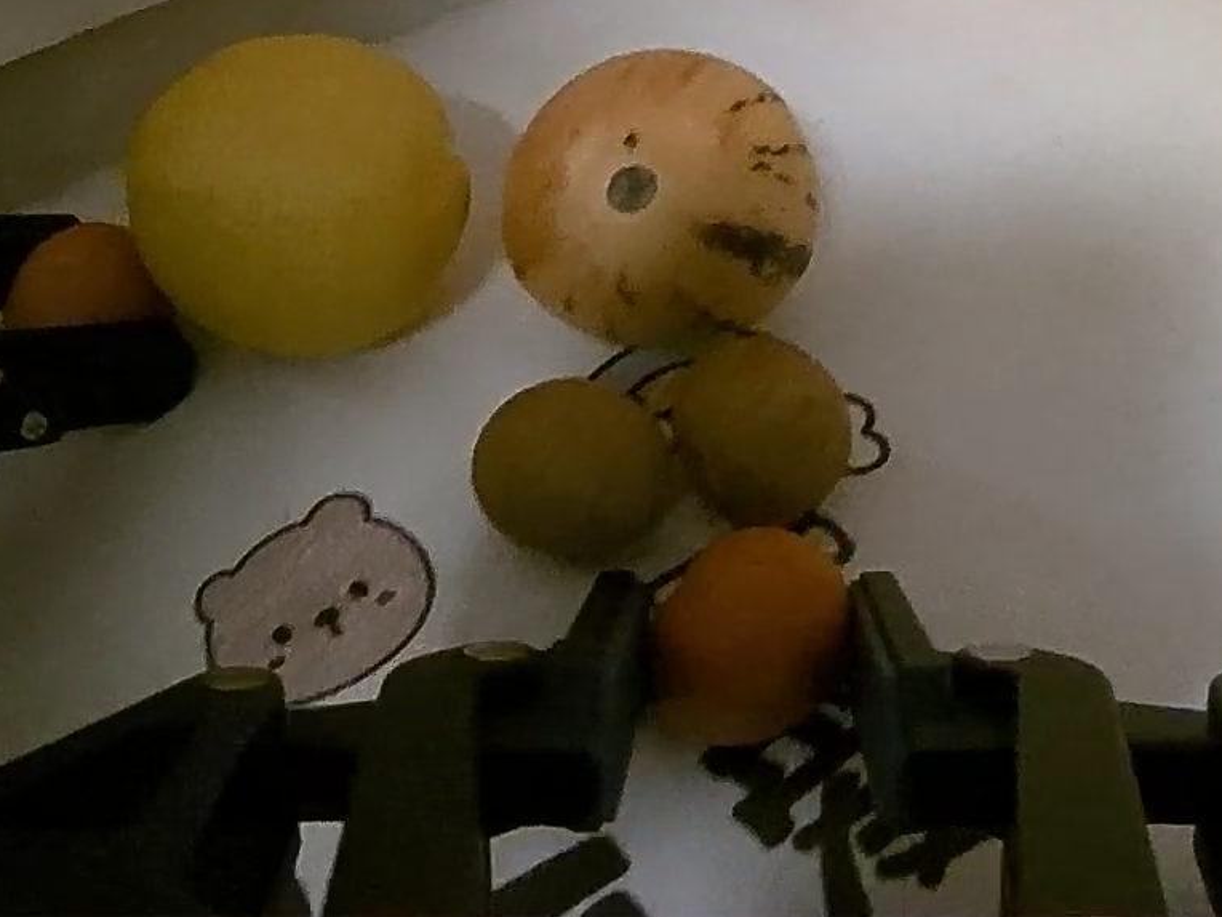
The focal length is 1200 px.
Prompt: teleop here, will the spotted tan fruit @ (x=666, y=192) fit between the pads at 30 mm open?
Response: no

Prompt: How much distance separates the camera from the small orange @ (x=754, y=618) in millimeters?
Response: about 131 mm

